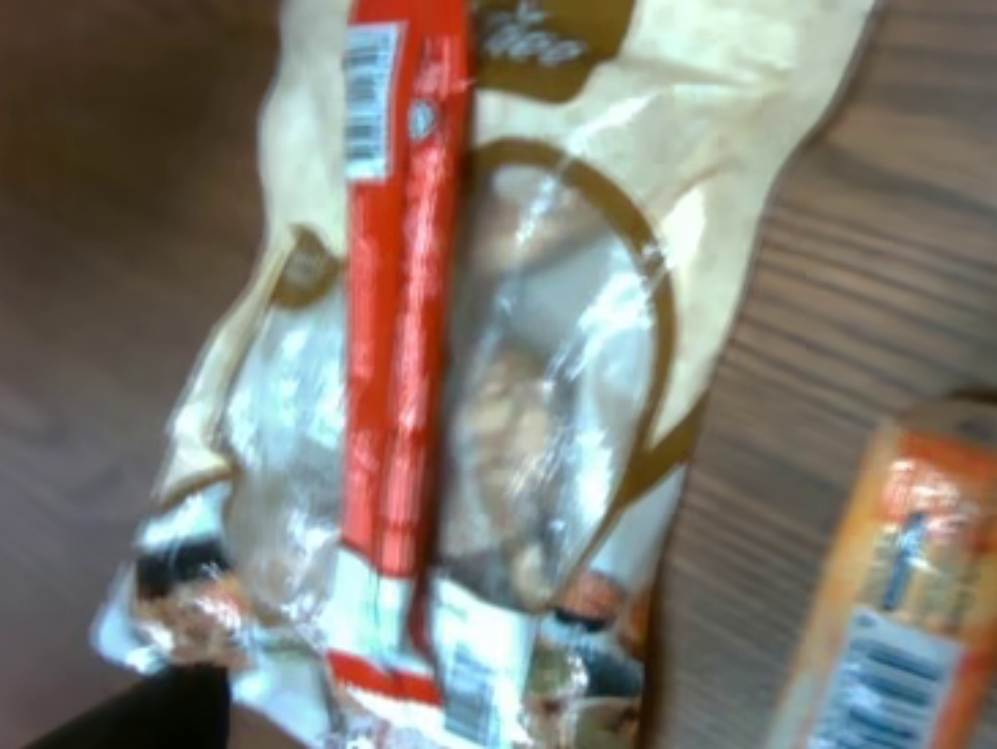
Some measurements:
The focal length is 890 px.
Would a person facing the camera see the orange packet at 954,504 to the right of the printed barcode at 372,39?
no
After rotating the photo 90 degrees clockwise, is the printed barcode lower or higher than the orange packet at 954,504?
higher
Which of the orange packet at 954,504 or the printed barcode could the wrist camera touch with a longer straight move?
the printed barcode
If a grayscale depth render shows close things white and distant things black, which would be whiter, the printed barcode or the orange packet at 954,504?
the orange packet
